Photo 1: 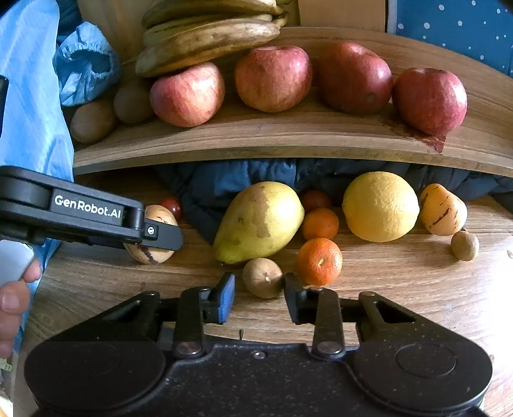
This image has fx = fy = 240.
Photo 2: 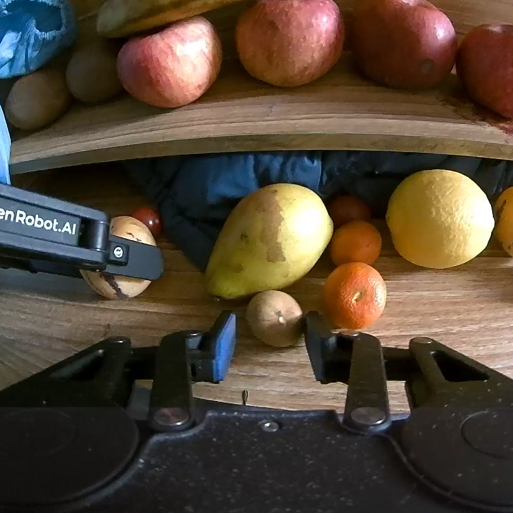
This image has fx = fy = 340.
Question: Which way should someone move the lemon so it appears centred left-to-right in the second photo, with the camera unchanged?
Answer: left

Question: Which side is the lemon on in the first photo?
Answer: right

